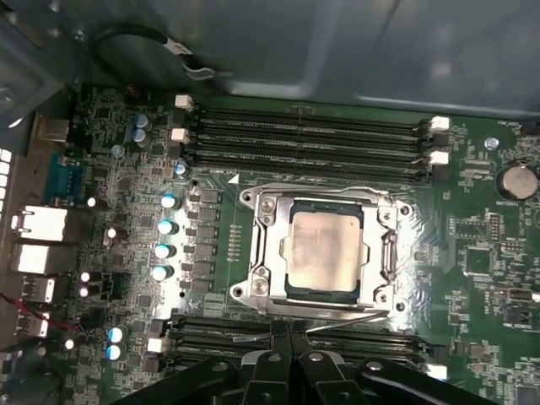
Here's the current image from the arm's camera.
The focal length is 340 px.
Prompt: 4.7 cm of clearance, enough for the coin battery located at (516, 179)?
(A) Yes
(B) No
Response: A

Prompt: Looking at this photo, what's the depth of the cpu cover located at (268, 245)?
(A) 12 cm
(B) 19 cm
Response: B

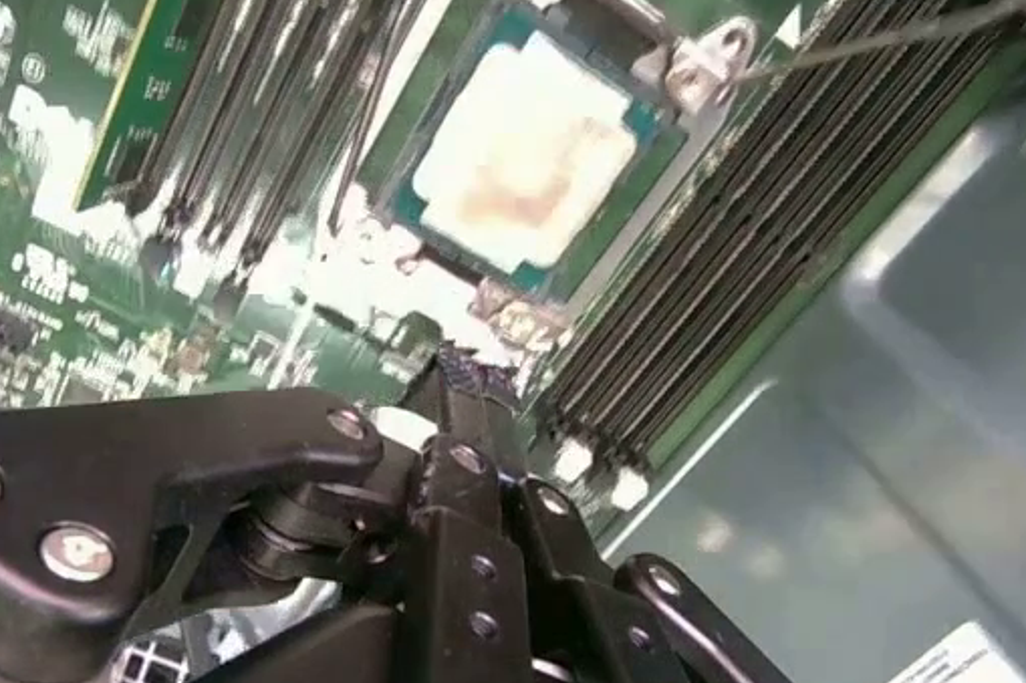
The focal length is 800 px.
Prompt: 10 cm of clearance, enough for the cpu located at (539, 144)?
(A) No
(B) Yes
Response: B

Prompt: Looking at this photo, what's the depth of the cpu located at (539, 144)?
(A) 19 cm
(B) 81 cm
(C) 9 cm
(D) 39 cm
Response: A

